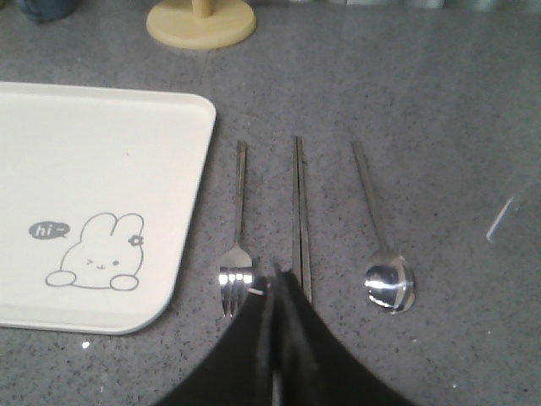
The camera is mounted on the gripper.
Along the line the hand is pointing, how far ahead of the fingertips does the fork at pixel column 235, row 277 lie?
Approximately 6.8 in.
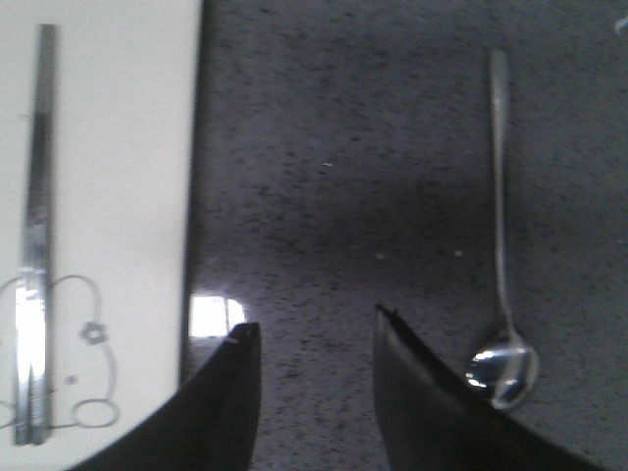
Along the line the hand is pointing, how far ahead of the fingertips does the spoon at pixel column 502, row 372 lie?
Approximately 4.2 in.
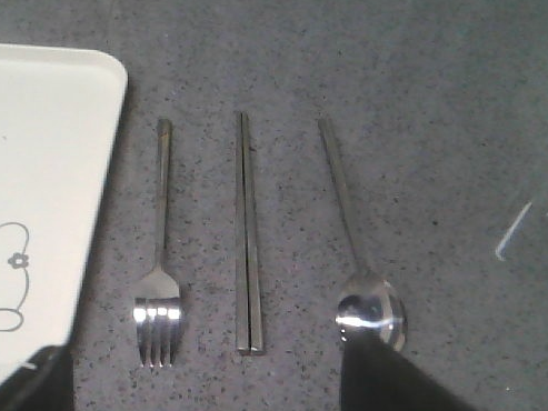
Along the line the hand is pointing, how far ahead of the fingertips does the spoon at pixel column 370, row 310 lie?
Approximately 6.6 in.
